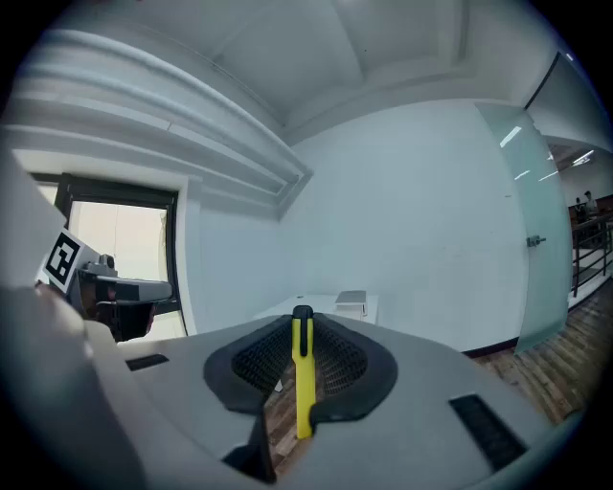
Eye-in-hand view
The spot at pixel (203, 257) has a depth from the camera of ninety-two centimetres.
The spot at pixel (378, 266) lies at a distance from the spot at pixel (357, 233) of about thirty-four centimetres.
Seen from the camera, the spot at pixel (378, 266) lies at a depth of one hundred fourteen centimetres.
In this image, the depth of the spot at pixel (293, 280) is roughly one hundred fifty-six centimetres.
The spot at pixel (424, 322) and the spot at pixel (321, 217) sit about one hundred thirty-three centimetres from each other.
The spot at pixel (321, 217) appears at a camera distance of one hundred forty centimetres.
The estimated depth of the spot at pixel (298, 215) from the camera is one hundred fifty-three centimetres.
